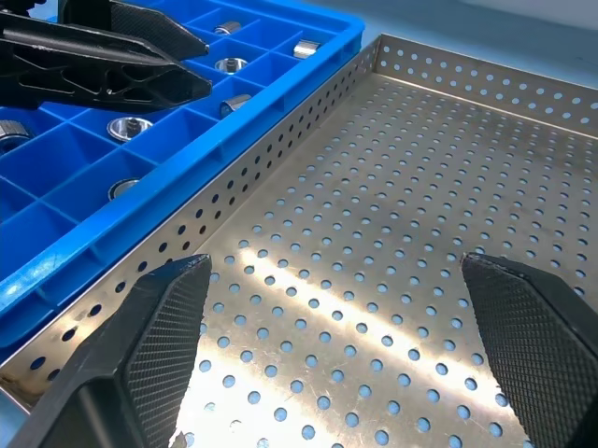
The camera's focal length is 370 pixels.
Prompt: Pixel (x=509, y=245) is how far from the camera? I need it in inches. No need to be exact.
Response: 10 inches.

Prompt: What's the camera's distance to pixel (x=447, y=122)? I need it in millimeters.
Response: 355 millimeters.

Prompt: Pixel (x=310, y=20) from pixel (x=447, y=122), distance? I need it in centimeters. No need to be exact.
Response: 17 centimeters.

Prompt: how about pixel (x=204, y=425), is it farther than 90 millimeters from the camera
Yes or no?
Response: Yes.

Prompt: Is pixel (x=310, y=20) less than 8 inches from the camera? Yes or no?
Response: No.

